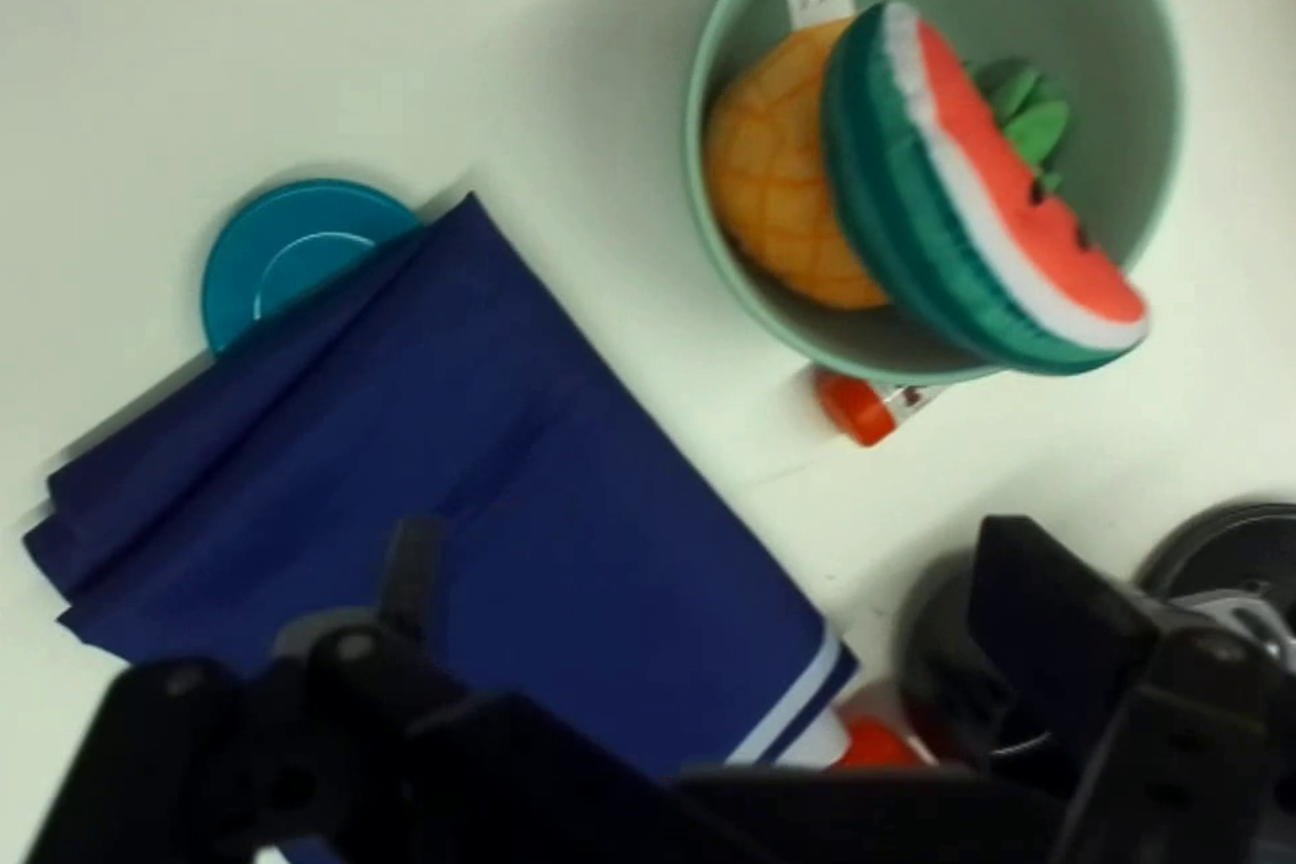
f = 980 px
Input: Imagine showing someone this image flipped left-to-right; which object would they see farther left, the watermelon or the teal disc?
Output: The watermelon.
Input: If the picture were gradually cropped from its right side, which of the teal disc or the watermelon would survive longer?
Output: The teal disc.
